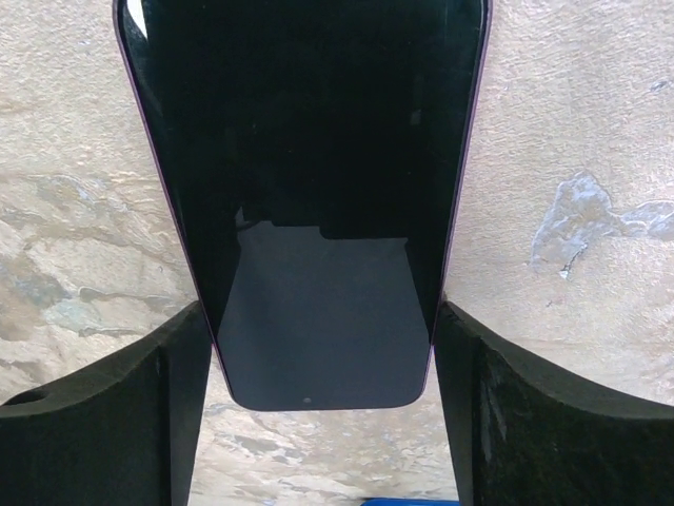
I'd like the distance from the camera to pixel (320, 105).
Close to 3.9 inches.

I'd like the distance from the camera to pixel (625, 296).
Close to 5.8 inches.

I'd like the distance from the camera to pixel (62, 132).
Close to 4.2 inches.

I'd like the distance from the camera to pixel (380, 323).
Close to 5.6 inches.

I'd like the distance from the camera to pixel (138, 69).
Close to 3.6 inches.

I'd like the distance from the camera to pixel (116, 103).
Close to 4.0 inches.

